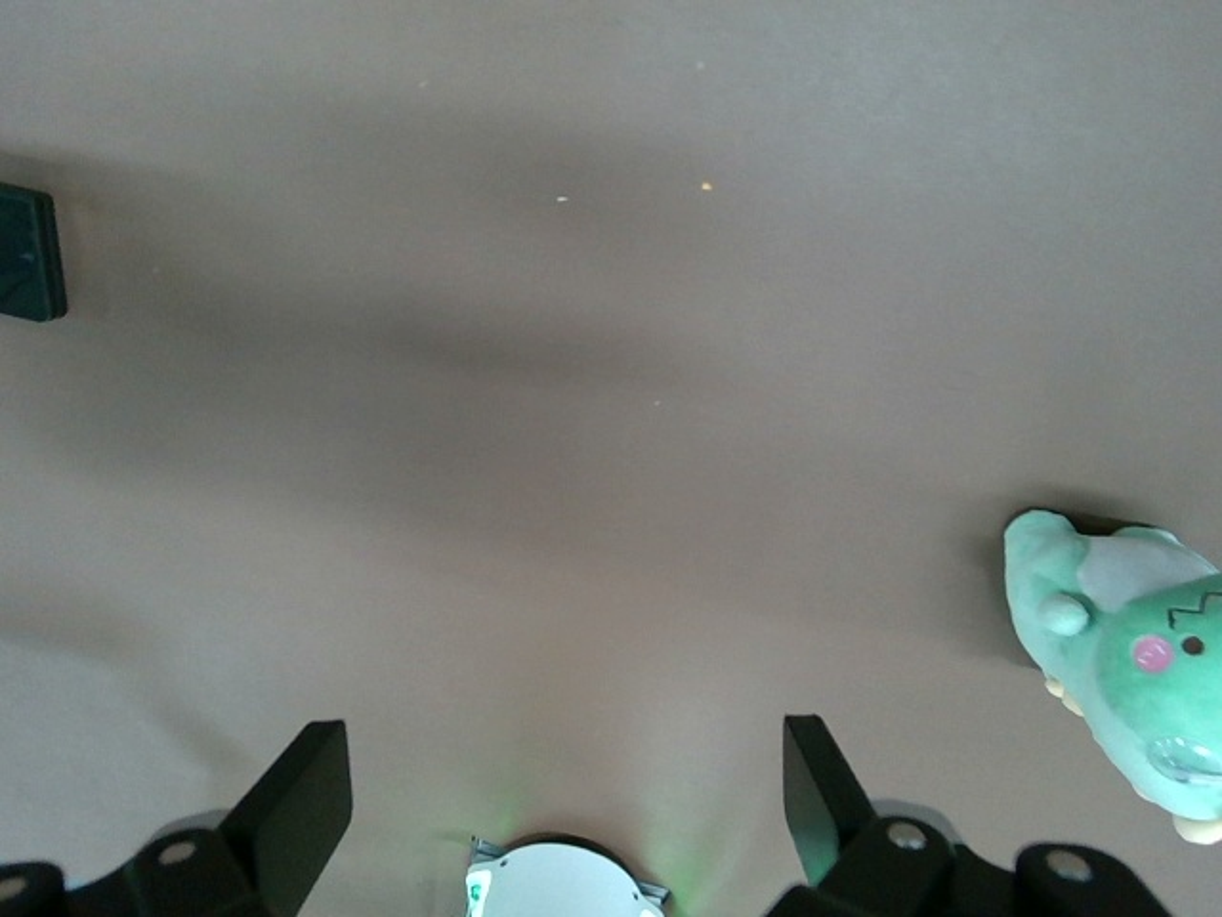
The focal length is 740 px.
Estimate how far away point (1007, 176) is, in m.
0.39
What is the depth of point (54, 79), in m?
0.43
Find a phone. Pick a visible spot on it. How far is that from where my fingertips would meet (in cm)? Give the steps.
Where the fingertips would meet: pixel (566, 730), depth ≈ 16.4 cm
Phone: pixel (29, 251), depth ≈ 46.5 cm
Ahead = object depth − fingertip depth = 46.5 − 16.4 = 30.1 cm
Right of the fingertips ≈ -36.2 cm
Down from the fingertips ≈ -19.3 cm
Straight-line distance = √(ahead² + right² + down²) = √(30.1² + (-36.2)² + (-19.3)²) = 50.9 cm
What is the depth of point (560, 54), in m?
0.40
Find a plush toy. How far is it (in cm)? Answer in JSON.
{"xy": [1127, 652], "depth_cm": 35.6}
